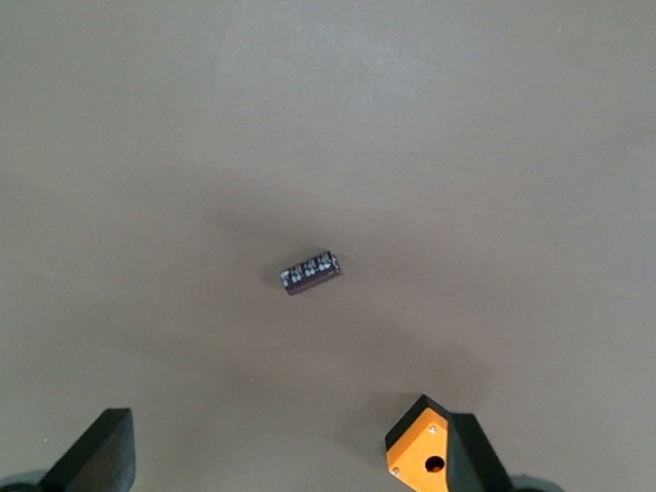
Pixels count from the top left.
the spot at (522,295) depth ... 61.1 centimetres
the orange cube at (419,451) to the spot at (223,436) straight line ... 24.0 centimetres
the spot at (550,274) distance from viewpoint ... 60.4 centimetres
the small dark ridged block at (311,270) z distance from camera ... 58.5 centimetres
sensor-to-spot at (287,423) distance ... 65.5 centimetres
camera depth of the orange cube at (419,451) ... 58.6 centimetres
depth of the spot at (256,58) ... 55.9 centimetres
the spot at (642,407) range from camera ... 63.9 centimetres
